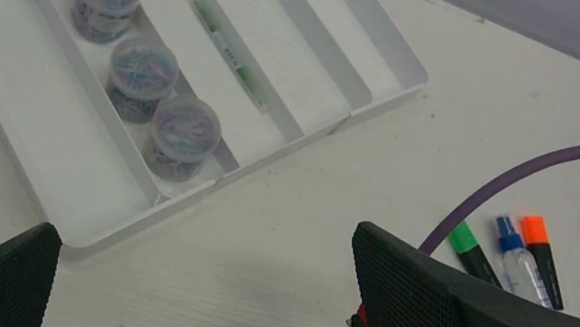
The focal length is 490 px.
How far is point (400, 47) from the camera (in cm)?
57.7
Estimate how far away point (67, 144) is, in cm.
43.2
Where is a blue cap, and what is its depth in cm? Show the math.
Position in the image: (510, 237)
Opposite edges: (504, 216), (512, 249)
Size in the image = √((512 − 504)² + (249 − 216)²) = 34 px
Physical size ≈ 3.7 cm
Depth = focal length × physical size ÷ size in the image = 490 × 3.7 ÷ 34 = 53.3 cm
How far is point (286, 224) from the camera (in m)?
0.473
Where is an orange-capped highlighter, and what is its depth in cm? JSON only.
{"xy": [535, 231], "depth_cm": 55.5}
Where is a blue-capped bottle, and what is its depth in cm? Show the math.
Position in the image: (520, 278)
Opposite edges: (503, 270), (534, 258)
Size in the image = √((534 − 503)² + (270 − 258)²) = 33 px
Physical size ≈ 3.4 cm
Depth = focal length × physical size ÷ size in the image = 490 × 3.4 ÷ 33 = 50.5 cm
